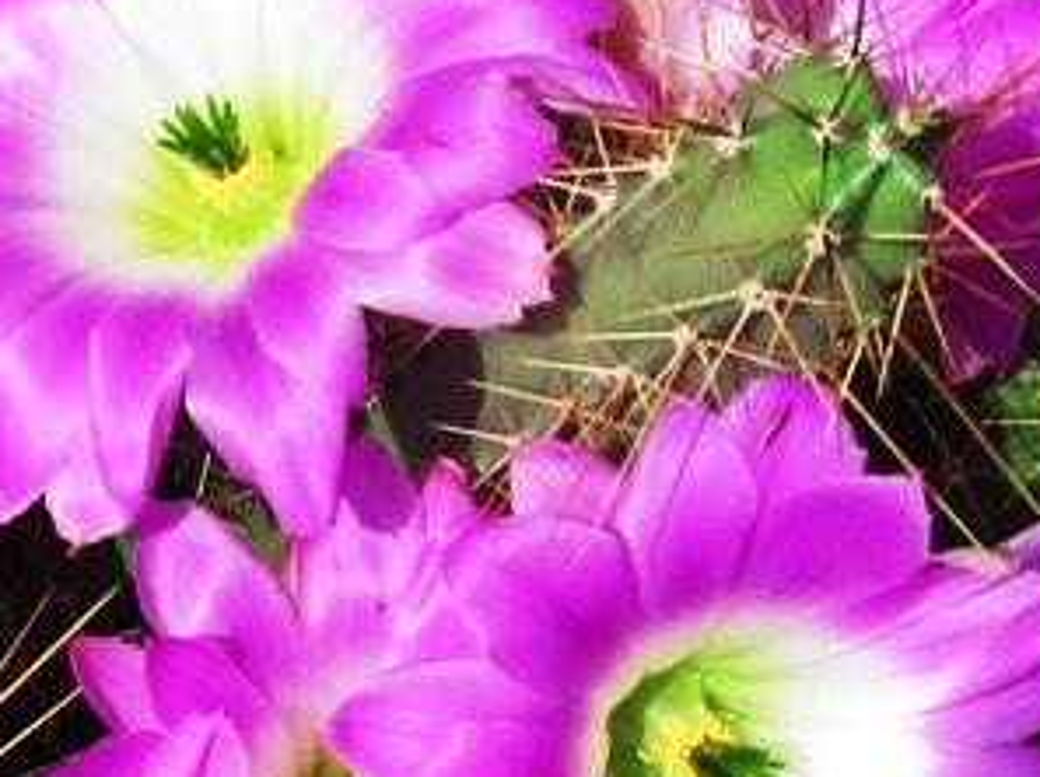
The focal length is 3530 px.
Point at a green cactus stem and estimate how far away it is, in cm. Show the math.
Pixel: (719, 250)
Edges: (460, 418), (929, 124)
Apparent size = √((929 - 460)² + (418 - 124)²) = 554 px
True size ≈ 5.2 cm
Distance = focal length × true size / apparent size = 3530 × 5.2 / 554 = 33.1 cm
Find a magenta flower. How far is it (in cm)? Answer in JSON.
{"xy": [197, 152], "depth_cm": 35.0}
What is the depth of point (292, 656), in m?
0.354
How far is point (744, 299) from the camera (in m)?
0.331
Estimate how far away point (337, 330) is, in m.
0.326
